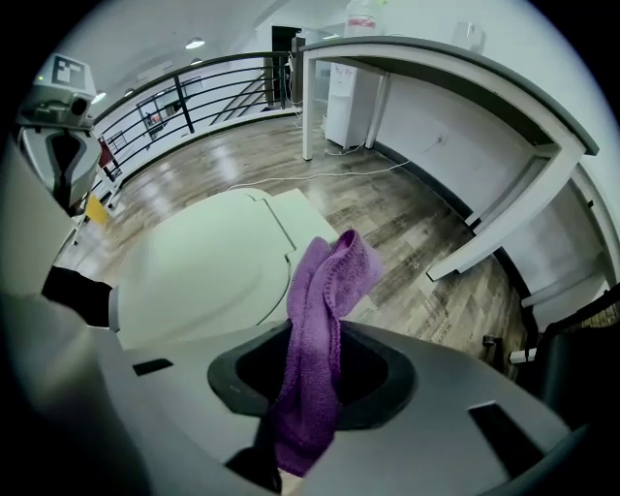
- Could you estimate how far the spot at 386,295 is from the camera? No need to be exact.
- 52 centimetres
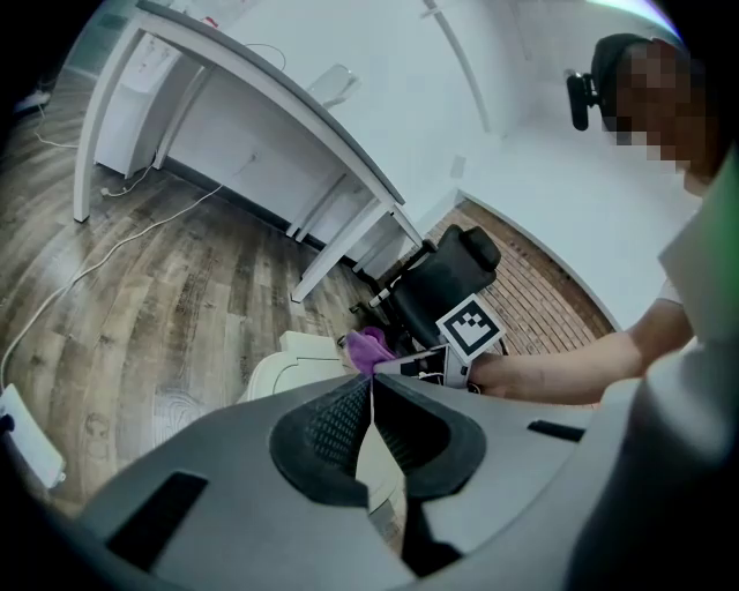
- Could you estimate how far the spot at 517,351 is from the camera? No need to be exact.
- 99 centimetres
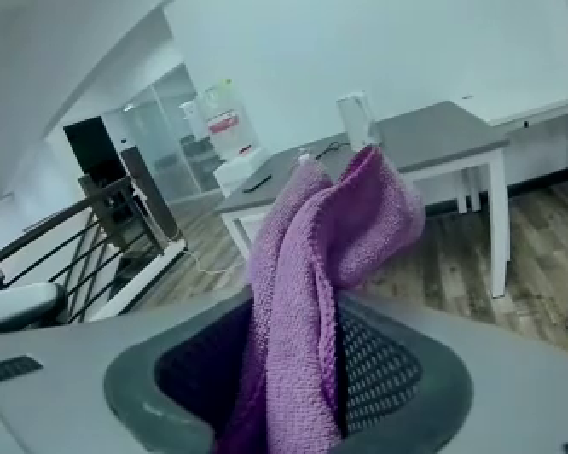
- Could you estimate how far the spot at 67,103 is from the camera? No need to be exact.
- 234 centimetres
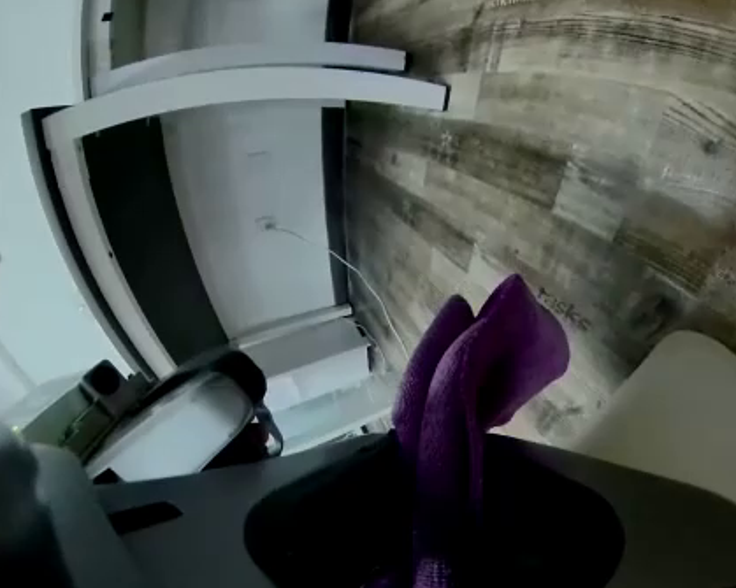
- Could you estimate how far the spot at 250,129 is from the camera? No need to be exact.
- 99 centimetres
